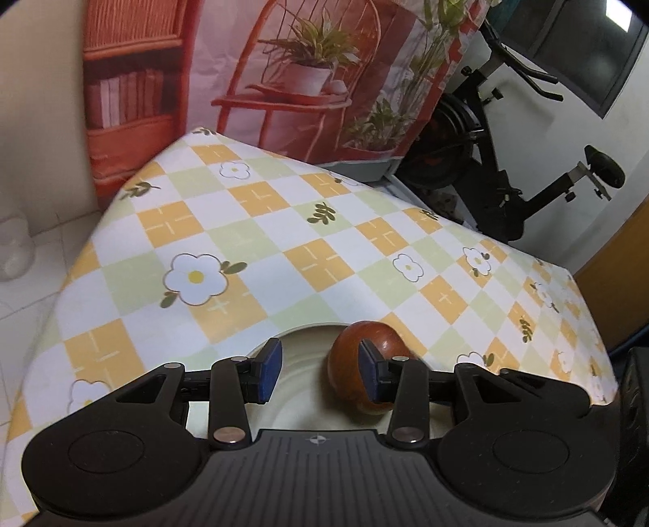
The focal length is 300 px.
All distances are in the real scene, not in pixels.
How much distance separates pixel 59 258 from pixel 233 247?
32.42 inches

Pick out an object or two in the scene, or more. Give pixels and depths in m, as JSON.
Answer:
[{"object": "red apple", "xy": [344, 365], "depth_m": 0.191}, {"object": "black exercise bike", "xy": [486, 170], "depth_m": 1.117}, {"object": "worktop", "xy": [284, 251], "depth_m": 0.300}]

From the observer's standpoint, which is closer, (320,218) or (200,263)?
(200,263)

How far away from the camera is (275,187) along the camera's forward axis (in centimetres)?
36.2

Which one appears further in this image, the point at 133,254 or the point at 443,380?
the point at 133,254

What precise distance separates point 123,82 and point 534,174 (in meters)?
1.612

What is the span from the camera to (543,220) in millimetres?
1209

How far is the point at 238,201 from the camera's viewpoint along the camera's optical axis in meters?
0.324

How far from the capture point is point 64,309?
0.182 metres

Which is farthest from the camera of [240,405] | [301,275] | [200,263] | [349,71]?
[349,71]

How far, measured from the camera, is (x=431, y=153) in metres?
1.270

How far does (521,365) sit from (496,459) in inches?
14.07

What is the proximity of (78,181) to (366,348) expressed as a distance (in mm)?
984

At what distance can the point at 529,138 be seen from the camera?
3.619 feet

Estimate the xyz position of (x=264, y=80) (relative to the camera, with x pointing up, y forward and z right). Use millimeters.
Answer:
(449, 592, -125)

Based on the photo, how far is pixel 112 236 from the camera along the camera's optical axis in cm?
23.8

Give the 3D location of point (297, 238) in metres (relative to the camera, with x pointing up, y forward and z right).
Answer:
(0.037, 0.317, -0.022)

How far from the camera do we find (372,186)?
4.486 feet
